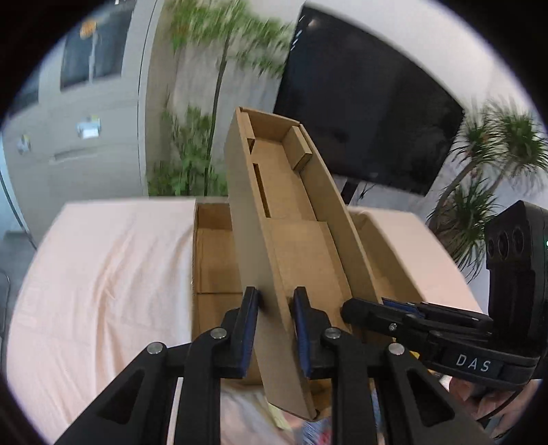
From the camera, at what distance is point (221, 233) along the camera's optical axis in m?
0.449

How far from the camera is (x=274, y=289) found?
0.118 meters

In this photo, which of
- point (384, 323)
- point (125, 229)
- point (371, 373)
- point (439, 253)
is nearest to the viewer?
point (371, 373)

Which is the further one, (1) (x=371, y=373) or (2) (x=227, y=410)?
(2) (x=227, y=410)

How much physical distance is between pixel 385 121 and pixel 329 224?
78.6 centimetres

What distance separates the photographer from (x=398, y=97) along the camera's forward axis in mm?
613

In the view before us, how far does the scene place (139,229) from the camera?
0.405 m

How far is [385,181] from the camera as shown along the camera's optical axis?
922 millimetres

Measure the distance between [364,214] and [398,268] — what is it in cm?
17.6

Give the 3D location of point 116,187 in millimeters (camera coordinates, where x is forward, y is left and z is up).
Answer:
(682, 654, 190)

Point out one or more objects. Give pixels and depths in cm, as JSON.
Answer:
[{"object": "large black screen", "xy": [363, 113], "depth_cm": 67.0}, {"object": "pale pink cloth", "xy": [102, 274], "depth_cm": 30.5}]

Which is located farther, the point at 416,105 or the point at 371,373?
the point at 416,105

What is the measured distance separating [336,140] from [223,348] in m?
0.837

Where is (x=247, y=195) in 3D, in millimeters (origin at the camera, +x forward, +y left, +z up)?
(159, 20, 29)

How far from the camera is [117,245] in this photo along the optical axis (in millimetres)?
359

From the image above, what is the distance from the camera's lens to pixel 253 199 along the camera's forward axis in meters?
0.150

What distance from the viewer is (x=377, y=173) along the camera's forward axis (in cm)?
88.3

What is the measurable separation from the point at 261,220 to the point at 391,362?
0.366 ft
